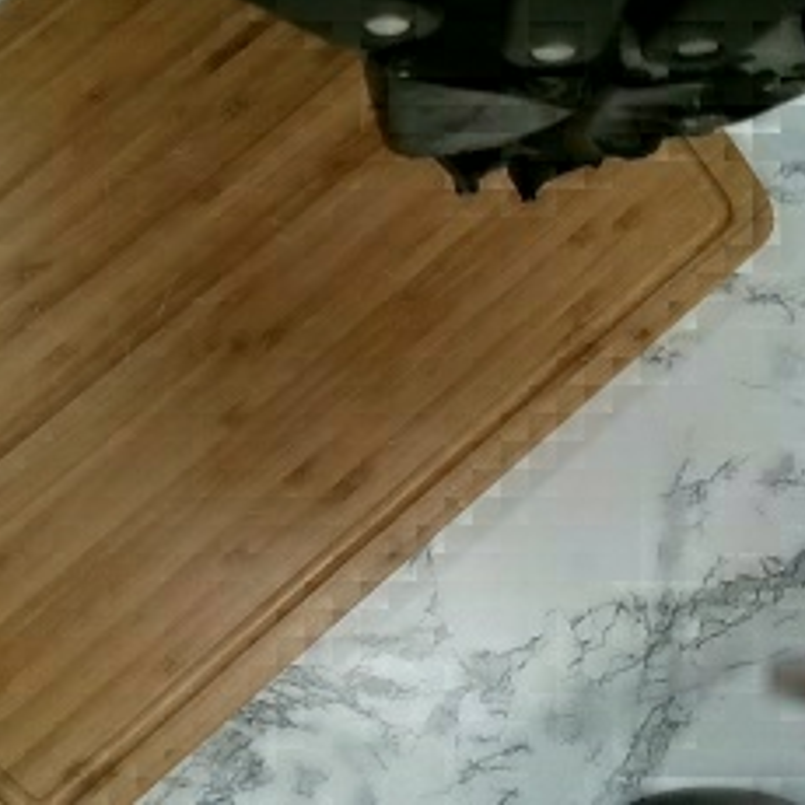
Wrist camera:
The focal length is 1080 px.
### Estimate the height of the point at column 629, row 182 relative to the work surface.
16 mm

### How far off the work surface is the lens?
442 mm

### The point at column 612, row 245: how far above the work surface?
16 mm

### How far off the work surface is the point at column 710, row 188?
17 mm

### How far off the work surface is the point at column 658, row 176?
17 mm

